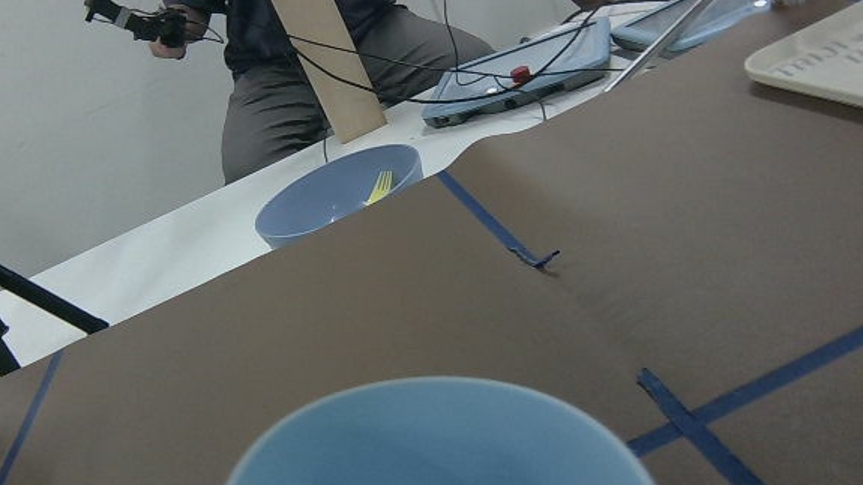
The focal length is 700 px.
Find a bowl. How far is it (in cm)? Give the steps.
Location: (333, 191)
Endpoints: (255, 228), (416, 151)
Span in pixels = sqrt((416 - 255)**2 + (228 - 151)**2) = 178 px
Physical span ~ 19.7 cm
Depth = focal length * physical span / span in pixels = 700 * 19.7 / 178 = 77.5 cm
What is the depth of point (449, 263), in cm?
51.0
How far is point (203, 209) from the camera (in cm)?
124.7
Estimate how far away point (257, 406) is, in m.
0.45
